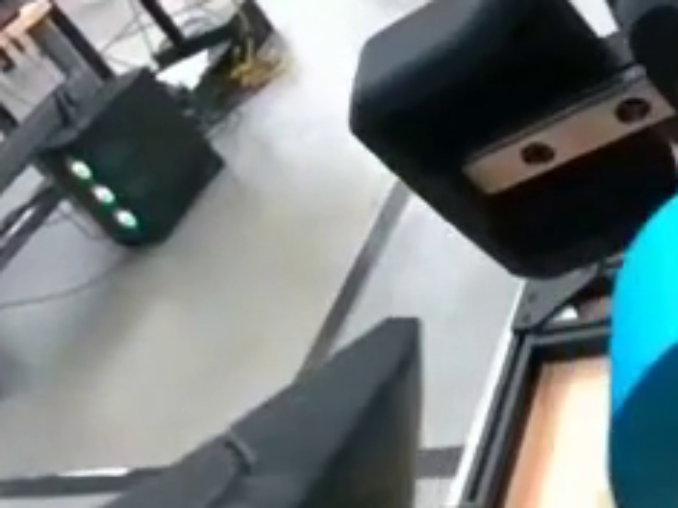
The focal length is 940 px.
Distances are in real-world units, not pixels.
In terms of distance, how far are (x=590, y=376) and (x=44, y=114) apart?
137.15 inches

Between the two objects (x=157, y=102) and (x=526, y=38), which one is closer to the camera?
(x=526, y=38)

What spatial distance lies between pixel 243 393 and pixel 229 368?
0.535 ft

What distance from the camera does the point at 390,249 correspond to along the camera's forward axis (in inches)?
106.93

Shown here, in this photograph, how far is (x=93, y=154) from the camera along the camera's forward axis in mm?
3618

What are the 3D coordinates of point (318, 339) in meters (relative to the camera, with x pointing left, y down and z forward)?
(0.042, 0.227, 2.580)

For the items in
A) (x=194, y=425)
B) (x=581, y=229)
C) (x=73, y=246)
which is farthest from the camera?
(x=73, y=246)

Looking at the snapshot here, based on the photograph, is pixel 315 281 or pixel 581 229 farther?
pixel 315 281

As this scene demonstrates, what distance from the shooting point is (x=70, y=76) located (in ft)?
13.03

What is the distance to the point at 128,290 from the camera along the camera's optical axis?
3567mm

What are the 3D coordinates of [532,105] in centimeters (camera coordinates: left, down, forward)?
(-3.5, -2.7, 16.6)

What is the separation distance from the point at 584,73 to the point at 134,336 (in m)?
3.18

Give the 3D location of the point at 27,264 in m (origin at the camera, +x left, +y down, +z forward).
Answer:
(1.272, 0.037, 4.219)

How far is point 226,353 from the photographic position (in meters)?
2.82

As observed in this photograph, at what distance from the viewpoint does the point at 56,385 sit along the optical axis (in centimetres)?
329.9

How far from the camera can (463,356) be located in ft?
7.03

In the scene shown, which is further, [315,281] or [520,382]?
[315,281]

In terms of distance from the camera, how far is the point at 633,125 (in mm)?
157

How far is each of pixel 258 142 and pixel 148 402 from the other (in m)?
1.44

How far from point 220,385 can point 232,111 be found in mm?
2017

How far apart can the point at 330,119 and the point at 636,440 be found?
12.024 feet

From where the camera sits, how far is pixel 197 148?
387.8 cm

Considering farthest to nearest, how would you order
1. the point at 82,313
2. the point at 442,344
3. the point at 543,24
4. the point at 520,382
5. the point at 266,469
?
the point at 82,313
the point at 442,344
the point at 520,382
the point at 543,24
the point at 266,469
